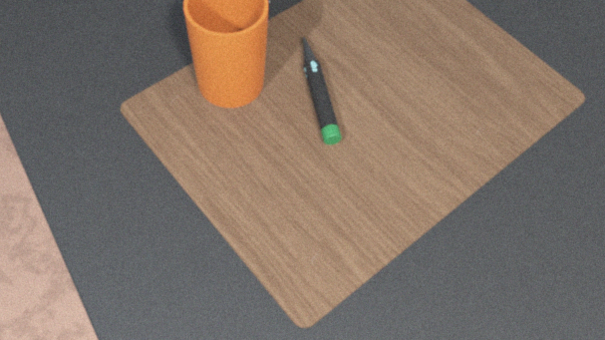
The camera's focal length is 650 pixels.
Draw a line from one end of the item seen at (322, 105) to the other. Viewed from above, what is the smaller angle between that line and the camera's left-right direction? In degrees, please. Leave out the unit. 78
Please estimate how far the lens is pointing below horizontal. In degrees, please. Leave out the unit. 60
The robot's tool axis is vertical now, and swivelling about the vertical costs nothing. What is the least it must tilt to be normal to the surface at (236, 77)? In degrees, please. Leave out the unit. 88
